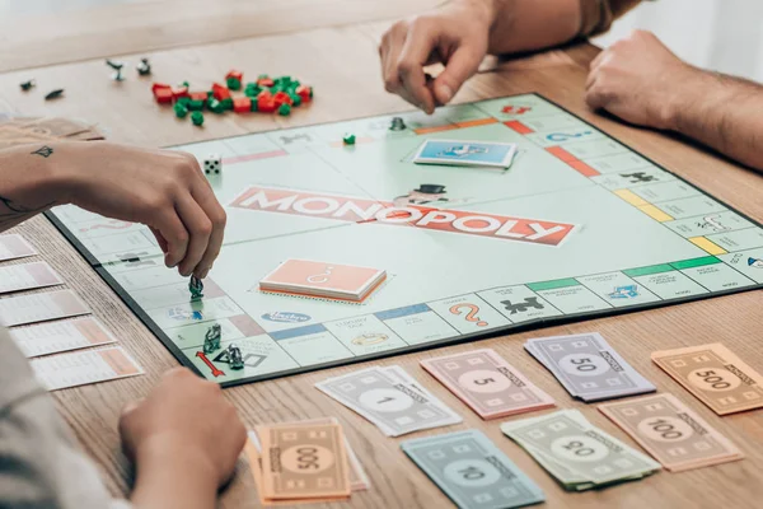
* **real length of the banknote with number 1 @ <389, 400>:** 11 cm
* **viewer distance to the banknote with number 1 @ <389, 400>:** 136 cm
